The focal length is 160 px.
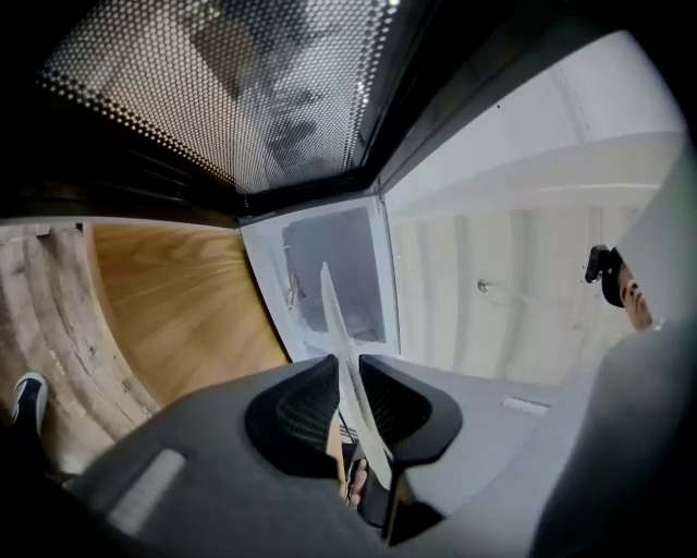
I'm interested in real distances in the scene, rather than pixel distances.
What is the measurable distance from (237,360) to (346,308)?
201 mm

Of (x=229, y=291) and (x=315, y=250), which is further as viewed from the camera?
(x=315, y=250)

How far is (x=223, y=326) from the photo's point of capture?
173 mm

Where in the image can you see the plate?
(330, 311)

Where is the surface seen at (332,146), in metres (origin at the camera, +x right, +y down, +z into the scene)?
(-0.012, -0.103, 0.110)

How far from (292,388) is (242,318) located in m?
0.202

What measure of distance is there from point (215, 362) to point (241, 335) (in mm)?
66

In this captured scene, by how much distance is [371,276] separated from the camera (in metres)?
0.289

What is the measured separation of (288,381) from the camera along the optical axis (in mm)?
70

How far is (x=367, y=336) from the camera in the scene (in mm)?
335

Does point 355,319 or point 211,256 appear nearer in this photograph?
point 211,256

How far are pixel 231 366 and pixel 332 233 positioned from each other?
236 mm

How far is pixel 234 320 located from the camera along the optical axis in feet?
0.650

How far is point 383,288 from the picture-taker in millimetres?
296

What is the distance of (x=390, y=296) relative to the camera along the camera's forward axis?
0.302m

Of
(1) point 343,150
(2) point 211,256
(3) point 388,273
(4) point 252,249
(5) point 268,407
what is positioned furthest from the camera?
(3) point 388,273

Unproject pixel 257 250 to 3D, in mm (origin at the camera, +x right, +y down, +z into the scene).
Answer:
(-145, -41, 241)

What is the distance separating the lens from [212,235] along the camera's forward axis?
18.1cm
